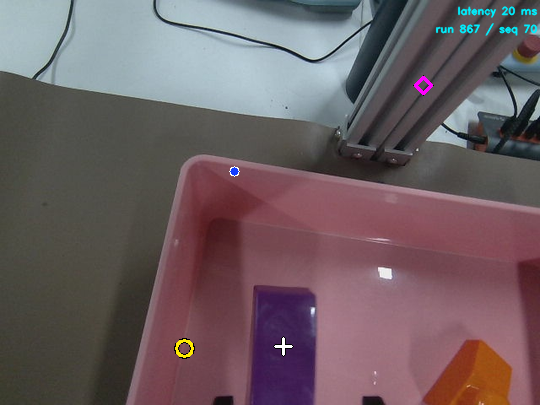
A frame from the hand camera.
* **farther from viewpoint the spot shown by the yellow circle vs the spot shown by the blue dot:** the spot shown by the yellow circle
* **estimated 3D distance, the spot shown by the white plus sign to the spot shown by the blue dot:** 0.129 meters
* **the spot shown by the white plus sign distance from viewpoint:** 0.280 meters
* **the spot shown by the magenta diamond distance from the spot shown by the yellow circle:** 0.259 meters
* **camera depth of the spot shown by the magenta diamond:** 0.263 meters
